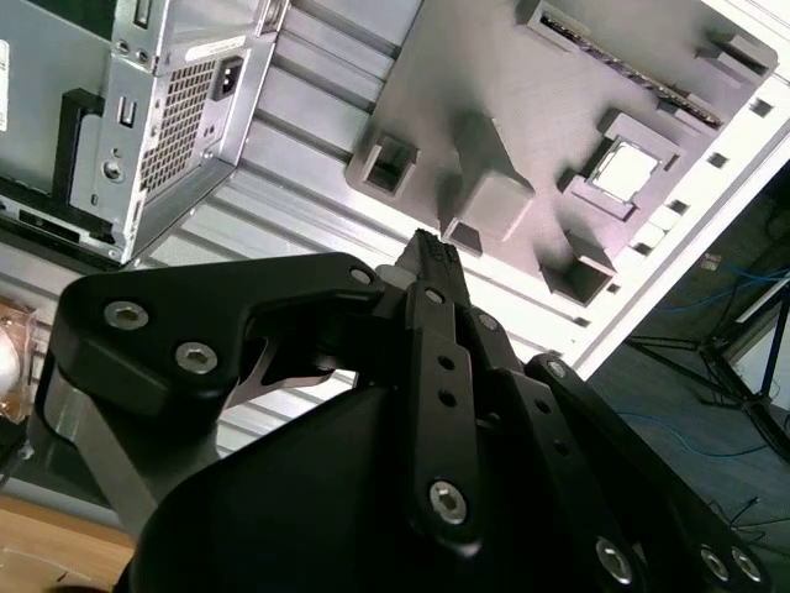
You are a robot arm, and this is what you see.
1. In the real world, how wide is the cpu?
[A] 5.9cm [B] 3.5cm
B
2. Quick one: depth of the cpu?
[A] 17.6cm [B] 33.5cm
B
